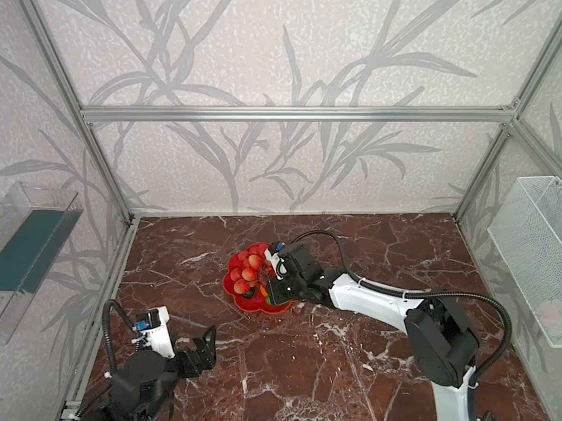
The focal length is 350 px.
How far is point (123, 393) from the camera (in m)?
0.495
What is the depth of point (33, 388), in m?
0.810
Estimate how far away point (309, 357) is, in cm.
91.3
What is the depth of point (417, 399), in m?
0.850
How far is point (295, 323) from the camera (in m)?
0.976
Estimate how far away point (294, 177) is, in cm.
116.2
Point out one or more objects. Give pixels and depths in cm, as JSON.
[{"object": "white wire mesh basket", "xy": [561, 282], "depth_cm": 81.3}]
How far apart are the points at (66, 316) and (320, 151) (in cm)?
86.4
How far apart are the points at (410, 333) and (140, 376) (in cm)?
40.1
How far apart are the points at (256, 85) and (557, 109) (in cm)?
74.9
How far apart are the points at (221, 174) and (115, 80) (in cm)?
39.1
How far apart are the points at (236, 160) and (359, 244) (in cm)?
48.8
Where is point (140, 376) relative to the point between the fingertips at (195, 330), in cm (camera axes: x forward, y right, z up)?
-22.2, -2.5, -1.2
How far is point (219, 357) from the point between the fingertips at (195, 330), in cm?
23.0
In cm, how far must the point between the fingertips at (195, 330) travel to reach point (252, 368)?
24.6
